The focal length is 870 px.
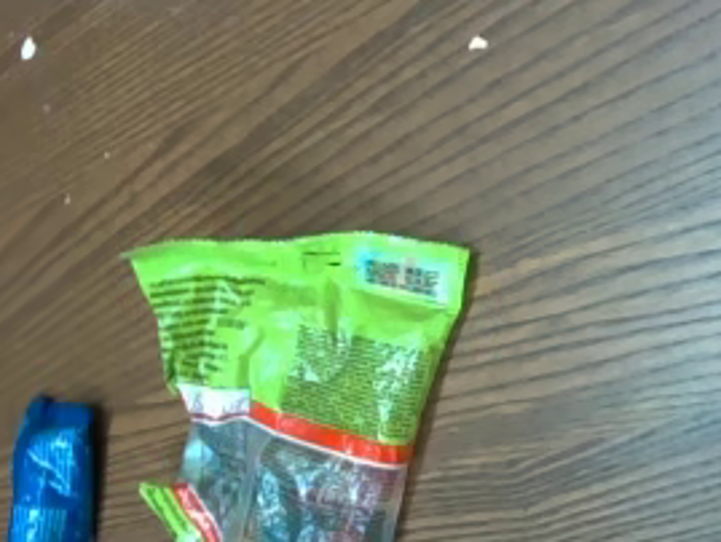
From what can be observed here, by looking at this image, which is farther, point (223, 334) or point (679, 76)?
point (223, 334)

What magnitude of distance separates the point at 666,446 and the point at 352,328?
0.130 m

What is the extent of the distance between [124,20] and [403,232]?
0.655 feet

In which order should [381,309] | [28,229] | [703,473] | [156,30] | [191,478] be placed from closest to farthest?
1. [703,473]
2. [381,309]
3. [191,478]
4. [156,30]
5. [28,229]

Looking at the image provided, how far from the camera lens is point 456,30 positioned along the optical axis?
13.97 inches

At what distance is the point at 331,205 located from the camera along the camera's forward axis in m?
0.388

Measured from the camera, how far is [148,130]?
44.9cm

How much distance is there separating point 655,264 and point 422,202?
10.0 cm

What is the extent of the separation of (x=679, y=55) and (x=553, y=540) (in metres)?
0.186

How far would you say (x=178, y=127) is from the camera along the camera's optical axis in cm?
43.8

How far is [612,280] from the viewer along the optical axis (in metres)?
0.318

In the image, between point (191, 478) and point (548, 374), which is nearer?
point (548, 374)

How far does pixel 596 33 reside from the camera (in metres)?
0.324

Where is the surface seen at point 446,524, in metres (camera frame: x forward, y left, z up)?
(0.354, -0.036, -0.105)

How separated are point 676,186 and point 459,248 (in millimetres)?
88

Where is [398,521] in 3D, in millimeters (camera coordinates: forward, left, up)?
(366, -17, -107)

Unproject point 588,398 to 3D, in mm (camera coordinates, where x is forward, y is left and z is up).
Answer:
(322, -87, -48)

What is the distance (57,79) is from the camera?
0.486 m

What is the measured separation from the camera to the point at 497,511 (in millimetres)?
342

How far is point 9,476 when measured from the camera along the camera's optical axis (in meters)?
0.509

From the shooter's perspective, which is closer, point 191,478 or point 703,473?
point 703,473

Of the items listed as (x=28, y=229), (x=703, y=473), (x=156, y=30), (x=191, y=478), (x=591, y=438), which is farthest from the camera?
(x=28, y=229)

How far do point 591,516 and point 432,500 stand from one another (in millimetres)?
68
